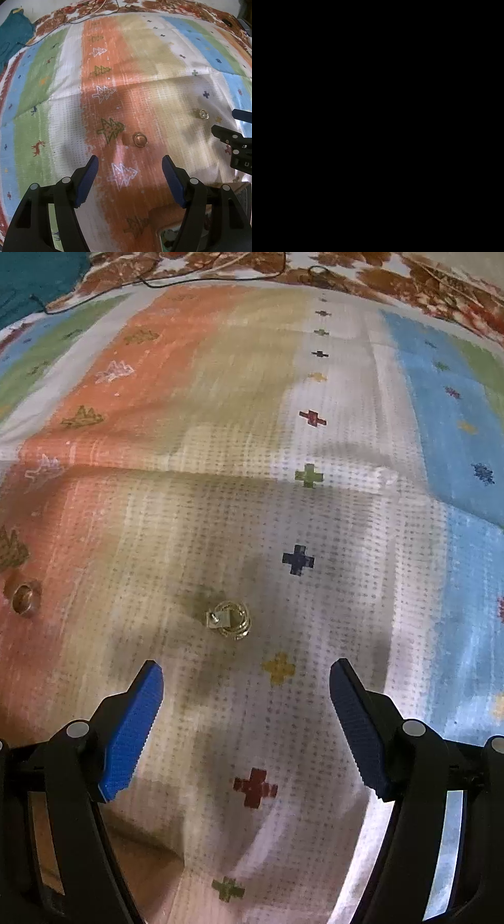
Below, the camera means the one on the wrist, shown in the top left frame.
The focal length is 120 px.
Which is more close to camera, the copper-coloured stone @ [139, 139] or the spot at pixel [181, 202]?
Looks like the spot at pixel [181, 202].
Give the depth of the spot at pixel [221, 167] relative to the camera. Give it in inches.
I'd say 5.7in.
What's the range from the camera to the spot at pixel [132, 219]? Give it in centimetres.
Roughly 12.7cm from the viewpoint.
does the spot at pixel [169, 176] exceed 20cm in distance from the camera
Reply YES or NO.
NO.
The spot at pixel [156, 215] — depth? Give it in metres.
0.130m or so.
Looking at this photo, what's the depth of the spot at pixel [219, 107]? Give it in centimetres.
Estimated at 18.1cm.
